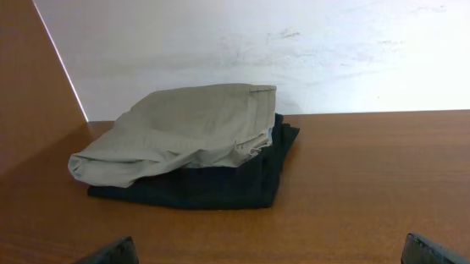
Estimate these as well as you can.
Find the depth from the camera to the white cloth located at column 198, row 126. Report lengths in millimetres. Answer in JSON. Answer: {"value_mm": 448}
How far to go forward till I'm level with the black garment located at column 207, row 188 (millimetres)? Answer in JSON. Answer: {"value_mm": 235}
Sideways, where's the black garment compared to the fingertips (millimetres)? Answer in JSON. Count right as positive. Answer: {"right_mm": -85}
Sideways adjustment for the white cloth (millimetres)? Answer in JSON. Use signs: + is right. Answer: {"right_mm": -120}
